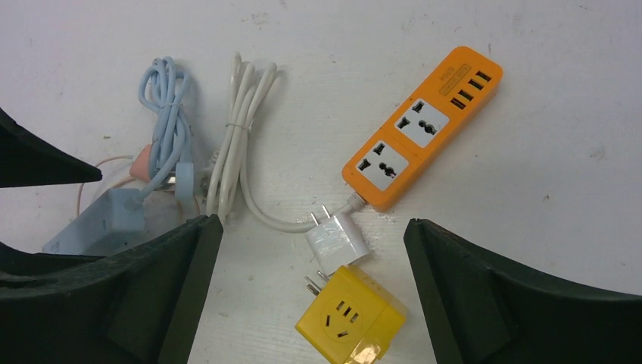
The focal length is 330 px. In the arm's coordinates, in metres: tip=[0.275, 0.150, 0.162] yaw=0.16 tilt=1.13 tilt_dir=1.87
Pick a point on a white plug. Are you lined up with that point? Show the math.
White plug: pixel (335, 238)
Where the gripper would land if it went straight down: (361, 240)
Error right in the image ≈ -0.022 m
Error up in the image ≈ 0.002 m
Image right, in the arm's axes = (cos(yaw), sin(yaw)) = (cos(0.16), sin(0.16)) = (0.987, 0.159)
Image up, in the arm's axes = (-sin(yaw), cos(yaw)) = (-0.159, 0.987)
Move = error right × image right + error up × image up = -0.022 × (0.987, 0.159) + 0.002 × (-0.159, 0.987) = (-0.022, -0.002) m
Target = tip + move = (0.275, 0.150) + (-0.022, -0.002) = (0.253, 0.148) m
Distance to move = √((-0.022)² + (-0.002)²) = 0.022 m
Lined up (within 0.02 m)? 0.022 ≥ 0.02, so no
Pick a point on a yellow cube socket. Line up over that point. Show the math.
Yellow cube socket: pixel (350, 322)
Where the gripper would land if it went straight down: (361, 240)
Error right in the image ≈ -0.003 m
Error up in the image ≈ -0.059 m
Image right, in the arm's axes = (cos(yaw), sin(yaw)) = (cos(0.16), sin(0.16)) = (0.987, 0.159)
Image up, in the arm's axes = (-sin(yaw), cos(yaw)) = (-0.159, 0.987)
Move = error right × image right + error up × image up = -0.003 × (0.987, 0.159) + (-0.059) × (-0.159, 0.987) = (0.006, -0.059) m
Target = tip + move = (0.275, 0.150) + (0.006, -0.059) = (0.281, 0.091) m
Distance to move = √(0.006² + (-0.059)²) = 0.059 m
Already lined up (within 0.02 m)? 0.059 ≥ 0.02, so no
